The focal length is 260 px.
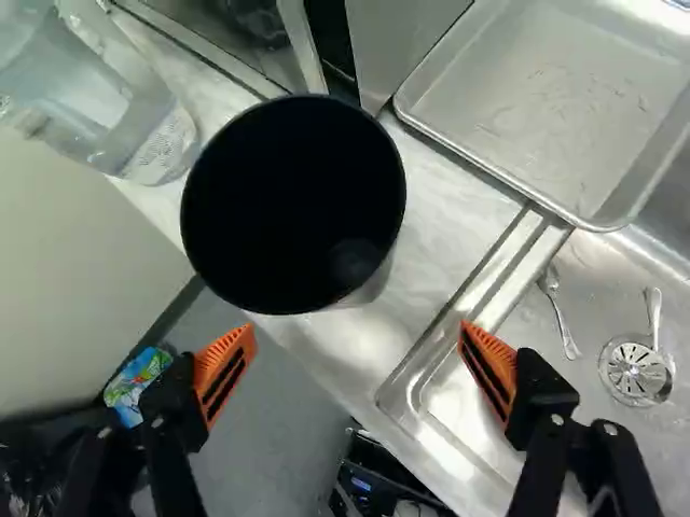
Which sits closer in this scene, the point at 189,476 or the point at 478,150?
the point at 189,476

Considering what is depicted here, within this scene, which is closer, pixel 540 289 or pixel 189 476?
pixel 189 476

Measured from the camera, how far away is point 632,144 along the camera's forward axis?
23.5 cm

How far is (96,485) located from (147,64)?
32.2 cm

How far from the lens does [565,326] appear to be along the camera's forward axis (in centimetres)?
41.0

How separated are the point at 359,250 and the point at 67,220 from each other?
3.020 ft

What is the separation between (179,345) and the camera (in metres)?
1.187

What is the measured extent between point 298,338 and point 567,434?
0.674 ft

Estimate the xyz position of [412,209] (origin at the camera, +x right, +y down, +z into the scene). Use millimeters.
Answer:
(57, -59, 259)

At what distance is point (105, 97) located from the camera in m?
0.206

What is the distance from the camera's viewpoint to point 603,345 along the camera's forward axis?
0.400 m

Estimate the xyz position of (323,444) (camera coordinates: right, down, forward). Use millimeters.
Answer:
(-127, 708, 1030)

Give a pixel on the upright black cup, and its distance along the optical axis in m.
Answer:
[292,206], 0.174 m

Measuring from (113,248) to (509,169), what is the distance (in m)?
1.115

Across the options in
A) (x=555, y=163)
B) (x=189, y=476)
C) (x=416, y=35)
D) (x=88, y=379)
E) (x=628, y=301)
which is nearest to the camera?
(x=189, y=476)

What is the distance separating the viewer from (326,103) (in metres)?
0.104

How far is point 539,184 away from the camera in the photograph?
242 mm

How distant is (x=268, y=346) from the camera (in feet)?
3.700
